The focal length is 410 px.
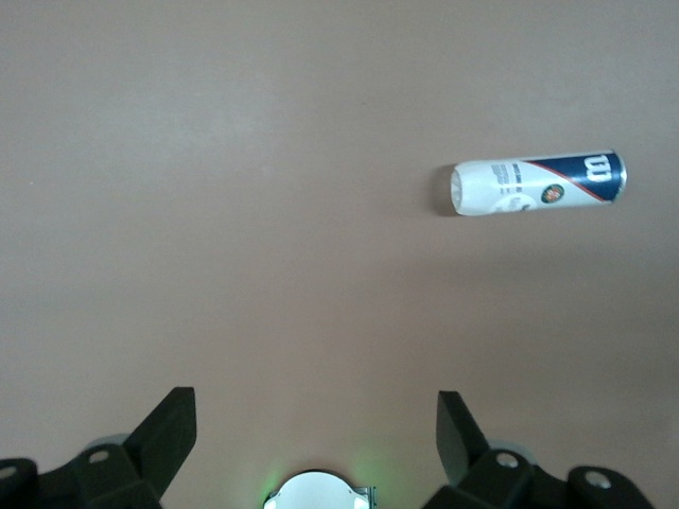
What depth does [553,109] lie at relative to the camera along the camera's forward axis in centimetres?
58.0

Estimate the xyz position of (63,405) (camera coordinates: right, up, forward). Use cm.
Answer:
(-48.3, -25.3, 70.3)

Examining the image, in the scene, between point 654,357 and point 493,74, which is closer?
point 493,74

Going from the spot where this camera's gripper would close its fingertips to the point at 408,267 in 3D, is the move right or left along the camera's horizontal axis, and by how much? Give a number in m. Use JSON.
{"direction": "right", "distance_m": 0.113}

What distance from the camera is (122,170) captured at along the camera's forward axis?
60.4cm

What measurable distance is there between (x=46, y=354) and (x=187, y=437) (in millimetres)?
700

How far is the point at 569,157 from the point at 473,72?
0.17 metres

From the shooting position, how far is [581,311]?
0.65 meters

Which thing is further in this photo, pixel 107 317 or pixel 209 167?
pixel 107 317

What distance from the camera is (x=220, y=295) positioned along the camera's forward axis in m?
0.65

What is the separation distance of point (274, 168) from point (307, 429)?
44.5 cm

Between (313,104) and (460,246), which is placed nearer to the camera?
(313,104)

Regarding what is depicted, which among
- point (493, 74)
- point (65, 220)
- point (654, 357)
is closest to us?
point (493, 74)

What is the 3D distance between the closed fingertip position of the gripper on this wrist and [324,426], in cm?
59.1

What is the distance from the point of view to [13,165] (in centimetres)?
60.4

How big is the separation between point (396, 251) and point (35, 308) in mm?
587

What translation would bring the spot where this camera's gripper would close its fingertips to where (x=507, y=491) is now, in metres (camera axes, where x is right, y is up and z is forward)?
(0.048, 0.009, -0.072)

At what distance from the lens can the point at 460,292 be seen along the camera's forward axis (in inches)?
25.47

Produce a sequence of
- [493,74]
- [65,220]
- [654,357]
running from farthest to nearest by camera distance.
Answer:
1. [654,357]
2. [65,220]
3. [493,74]

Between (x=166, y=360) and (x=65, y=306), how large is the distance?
18.0 cm

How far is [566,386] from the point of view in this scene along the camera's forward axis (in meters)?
0.69

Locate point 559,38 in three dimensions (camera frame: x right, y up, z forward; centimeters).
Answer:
(29.6, 30.1, 55.7)

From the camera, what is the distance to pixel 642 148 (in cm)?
59.2

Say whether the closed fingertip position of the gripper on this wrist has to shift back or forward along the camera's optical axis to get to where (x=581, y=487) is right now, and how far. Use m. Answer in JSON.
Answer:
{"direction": "back", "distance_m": 0.070}

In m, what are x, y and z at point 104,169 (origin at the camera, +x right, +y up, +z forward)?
(-0.353, 0.133, 0.604)

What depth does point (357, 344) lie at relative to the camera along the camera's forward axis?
2.197 feet

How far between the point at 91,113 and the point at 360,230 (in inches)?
16.63
